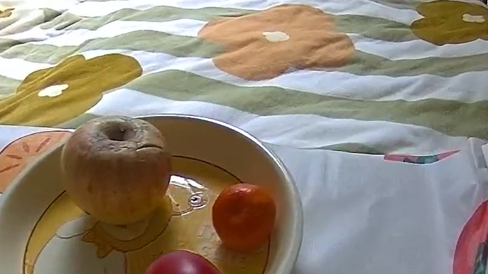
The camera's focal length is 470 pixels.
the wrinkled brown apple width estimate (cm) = 7
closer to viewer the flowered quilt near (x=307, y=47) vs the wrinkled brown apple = wrinkled brown apple
